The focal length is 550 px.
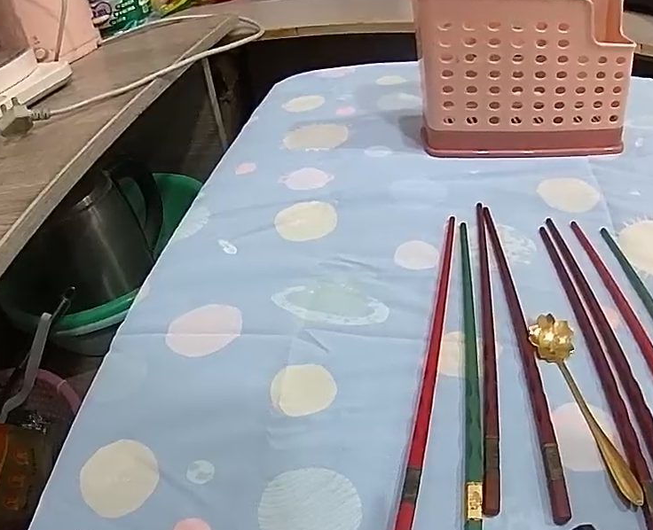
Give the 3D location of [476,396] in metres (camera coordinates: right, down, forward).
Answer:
(0.077, 0.066, 0.266)

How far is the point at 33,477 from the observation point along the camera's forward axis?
48.7 cm

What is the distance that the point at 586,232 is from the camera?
0.363 metres

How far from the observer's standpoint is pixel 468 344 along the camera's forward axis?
29.5 centimetres

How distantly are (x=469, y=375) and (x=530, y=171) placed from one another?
22.7cm

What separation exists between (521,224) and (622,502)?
0.216 m

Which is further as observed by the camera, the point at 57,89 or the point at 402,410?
the point at 57,89

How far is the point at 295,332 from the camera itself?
0.321m

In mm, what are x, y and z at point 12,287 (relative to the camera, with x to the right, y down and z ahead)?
(-426, 13, 659)

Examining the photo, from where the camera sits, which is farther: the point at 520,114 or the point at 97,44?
the point at 97,44

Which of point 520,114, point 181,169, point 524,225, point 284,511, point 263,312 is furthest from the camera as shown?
point 181,169

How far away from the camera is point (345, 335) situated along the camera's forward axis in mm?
314

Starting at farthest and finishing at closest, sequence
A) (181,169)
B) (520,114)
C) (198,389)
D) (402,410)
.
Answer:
(181,169), (520,114), (198,389), (402,410)

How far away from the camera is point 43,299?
64.8 cm

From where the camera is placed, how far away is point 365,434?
0.260 m

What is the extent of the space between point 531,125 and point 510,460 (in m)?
0.306

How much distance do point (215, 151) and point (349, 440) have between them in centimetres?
68.6

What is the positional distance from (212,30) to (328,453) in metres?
0.599

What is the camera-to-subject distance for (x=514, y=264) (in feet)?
1.131

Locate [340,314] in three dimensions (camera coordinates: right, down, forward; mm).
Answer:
(8, 30, 328)

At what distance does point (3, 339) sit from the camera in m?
0.662

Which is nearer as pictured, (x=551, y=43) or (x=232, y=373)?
(x=232, y=373)
